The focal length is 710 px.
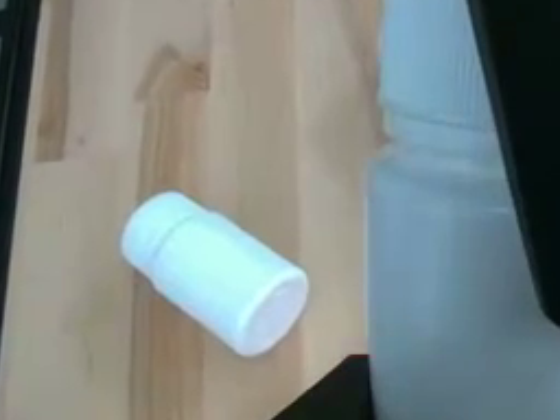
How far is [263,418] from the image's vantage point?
0.29m

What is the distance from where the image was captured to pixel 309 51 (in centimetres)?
35.5

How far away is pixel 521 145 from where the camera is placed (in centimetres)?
5.8

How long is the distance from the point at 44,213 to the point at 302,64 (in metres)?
0.14

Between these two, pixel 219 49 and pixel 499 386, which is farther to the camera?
pixel 219 49

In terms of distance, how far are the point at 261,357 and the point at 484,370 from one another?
231 millimetres

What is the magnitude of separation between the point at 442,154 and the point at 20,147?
344mm

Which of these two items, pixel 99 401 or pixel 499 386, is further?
pixel 99 401

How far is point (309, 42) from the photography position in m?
0.36

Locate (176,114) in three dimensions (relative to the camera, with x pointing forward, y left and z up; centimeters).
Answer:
(36.6, 4.7, 4.5)

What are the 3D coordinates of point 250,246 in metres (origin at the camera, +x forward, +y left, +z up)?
(0.289, 0.010, -0.014)

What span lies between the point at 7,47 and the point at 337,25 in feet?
0.59

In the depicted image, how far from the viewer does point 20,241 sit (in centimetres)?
36.7

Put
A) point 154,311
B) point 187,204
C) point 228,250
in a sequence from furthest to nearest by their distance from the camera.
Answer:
point 154,311, point 187,204, point 228,250

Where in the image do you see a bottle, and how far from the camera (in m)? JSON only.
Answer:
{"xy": [499, 386], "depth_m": 0.077}

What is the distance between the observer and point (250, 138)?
0.35 m

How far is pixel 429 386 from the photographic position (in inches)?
3.21

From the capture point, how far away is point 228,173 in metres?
0.34
